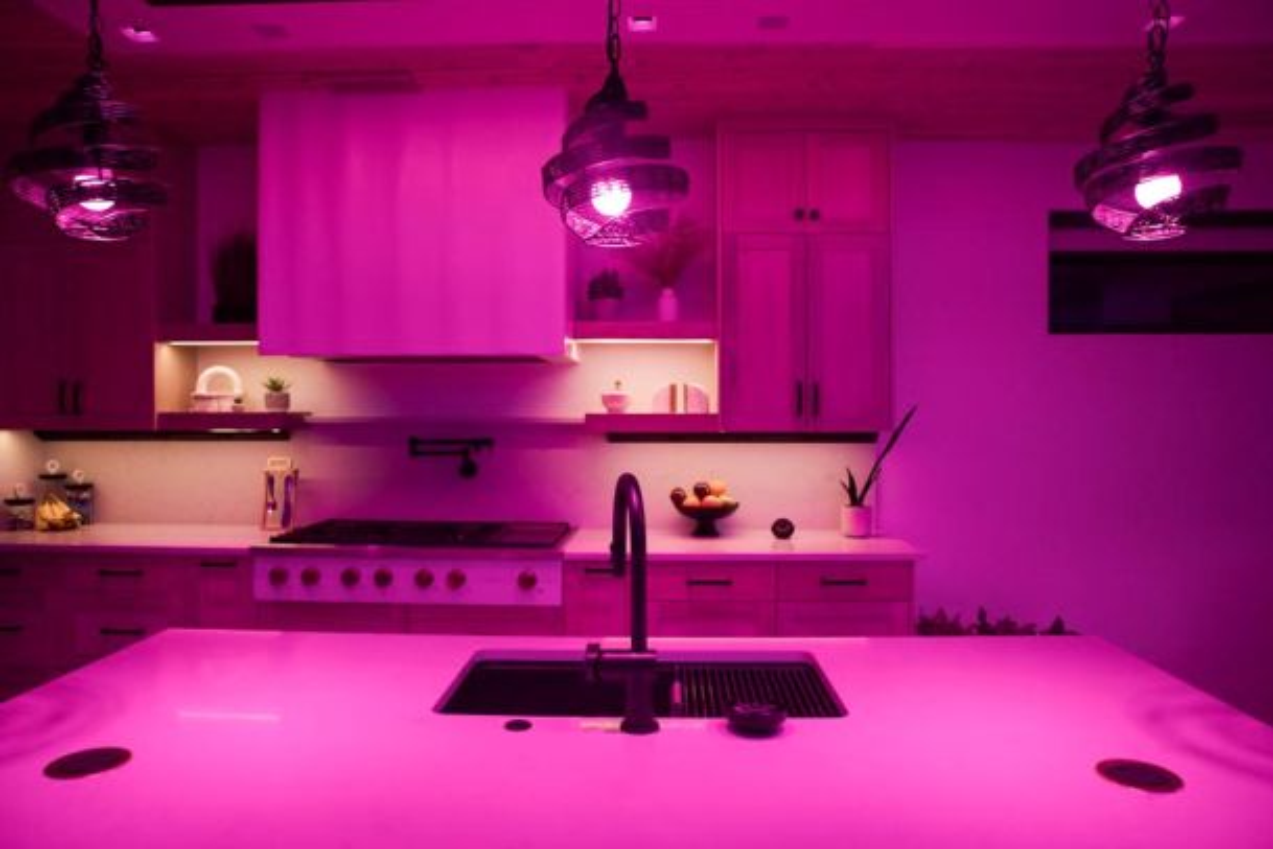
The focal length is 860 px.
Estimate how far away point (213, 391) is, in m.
3.918
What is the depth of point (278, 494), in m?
3.898
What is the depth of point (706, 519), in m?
3.674
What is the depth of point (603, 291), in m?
3.816
